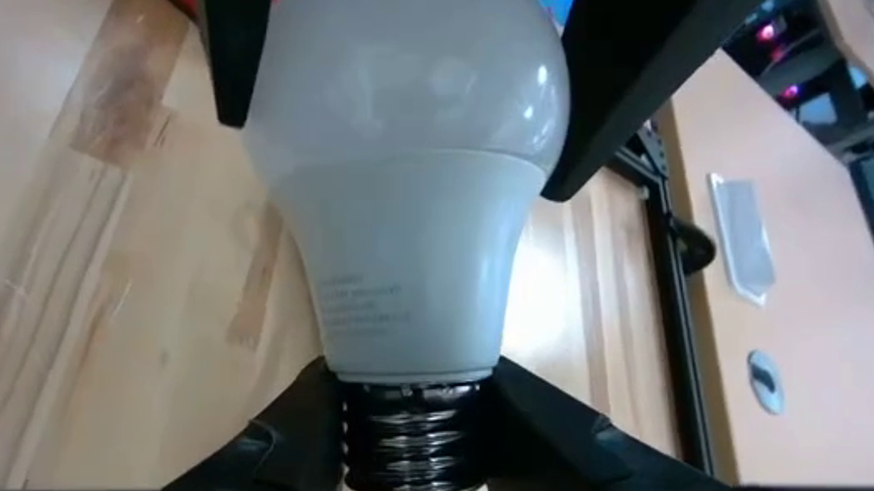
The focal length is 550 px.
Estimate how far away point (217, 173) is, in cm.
33.7
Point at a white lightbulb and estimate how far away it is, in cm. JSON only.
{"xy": [403, 130], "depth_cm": 7.7}
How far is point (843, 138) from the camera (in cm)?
278.1
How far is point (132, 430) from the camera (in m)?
0.264
